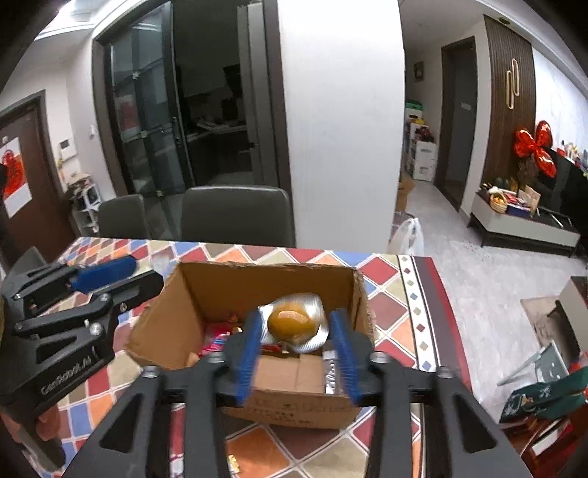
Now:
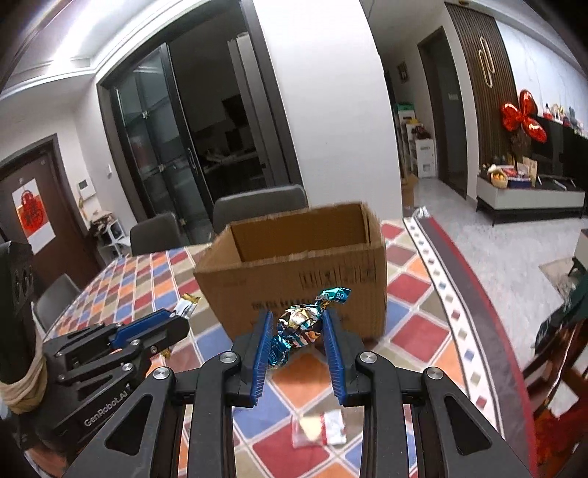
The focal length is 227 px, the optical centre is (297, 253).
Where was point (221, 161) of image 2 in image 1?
[212, 130]
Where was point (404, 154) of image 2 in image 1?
[403, 154]
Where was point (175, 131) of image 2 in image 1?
[163, 96]
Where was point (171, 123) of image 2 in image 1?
[161, 87]
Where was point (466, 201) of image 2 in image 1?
[458, 214]
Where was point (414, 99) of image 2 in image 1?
[425, 100]
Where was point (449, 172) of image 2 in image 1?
[445, 179]
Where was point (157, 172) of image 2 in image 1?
[139, 138]
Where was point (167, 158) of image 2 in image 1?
[152, 123]
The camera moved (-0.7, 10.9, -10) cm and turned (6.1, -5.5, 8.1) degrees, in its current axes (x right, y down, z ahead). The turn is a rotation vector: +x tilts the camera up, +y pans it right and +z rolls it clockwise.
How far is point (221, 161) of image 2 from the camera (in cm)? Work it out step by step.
Match in image 1: (212, 130)
Lens distortion: too large to triangulate
Estimated depth ≈ 314.6 cm
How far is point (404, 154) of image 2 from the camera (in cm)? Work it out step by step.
Match in image 1: (403, 154)
Lens distortion: too large to triangulate
Estimated depth ≈ 309.9 cm
